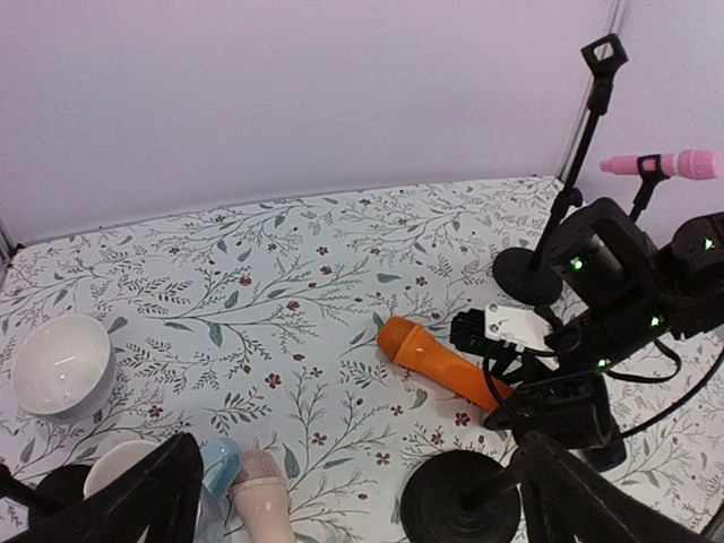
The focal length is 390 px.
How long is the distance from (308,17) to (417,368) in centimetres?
47.7

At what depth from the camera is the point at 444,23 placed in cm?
52.3

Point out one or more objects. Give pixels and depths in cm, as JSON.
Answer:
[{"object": "bright pink microphone", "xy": [668, 165], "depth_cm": 41.9}, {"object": "white bowl", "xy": [62, 362], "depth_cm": 31.3}, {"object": "blue-and-white mug", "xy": [217, 462], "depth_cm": 22.1}]

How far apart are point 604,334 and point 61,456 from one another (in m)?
0.507

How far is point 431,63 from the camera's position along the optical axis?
0.567 metres

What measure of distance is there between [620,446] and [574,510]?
0.349 m

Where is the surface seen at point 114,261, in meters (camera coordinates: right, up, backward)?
(-0.347, 0.006, -0.476)

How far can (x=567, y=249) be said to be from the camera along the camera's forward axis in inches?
9.76

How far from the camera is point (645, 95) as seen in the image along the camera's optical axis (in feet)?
1.915

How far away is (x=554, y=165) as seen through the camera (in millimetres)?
821

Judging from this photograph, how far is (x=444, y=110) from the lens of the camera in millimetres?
634

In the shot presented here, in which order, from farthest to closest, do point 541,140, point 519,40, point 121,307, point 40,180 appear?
point 541,140, point 519,40, point 40,180, point 121,307

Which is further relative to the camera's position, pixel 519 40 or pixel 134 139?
pixel 519 40

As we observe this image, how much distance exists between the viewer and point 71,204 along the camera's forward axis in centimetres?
50.4

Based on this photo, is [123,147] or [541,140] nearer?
[123,147]

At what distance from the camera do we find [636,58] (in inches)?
22.60

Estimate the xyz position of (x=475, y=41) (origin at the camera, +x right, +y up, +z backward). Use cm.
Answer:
(19.9, 38.1, -55.8)

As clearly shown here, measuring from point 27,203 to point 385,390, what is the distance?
0.618 meters
